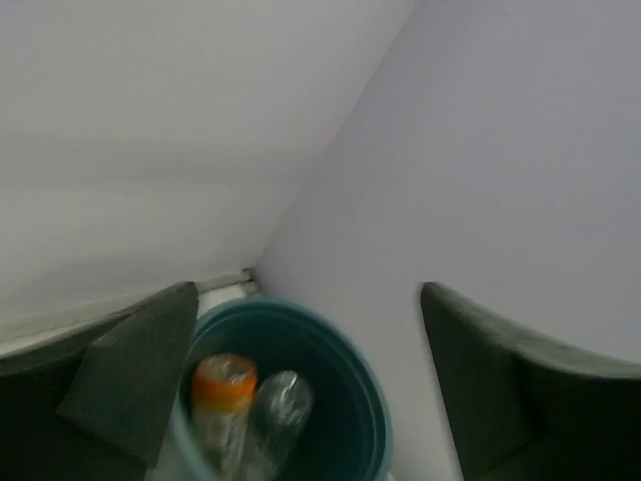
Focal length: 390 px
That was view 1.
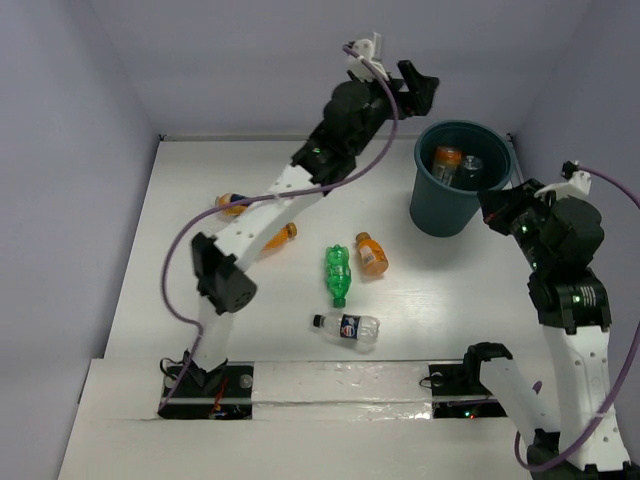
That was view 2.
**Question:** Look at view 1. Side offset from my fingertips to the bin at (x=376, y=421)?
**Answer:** right 6.1 centimeters

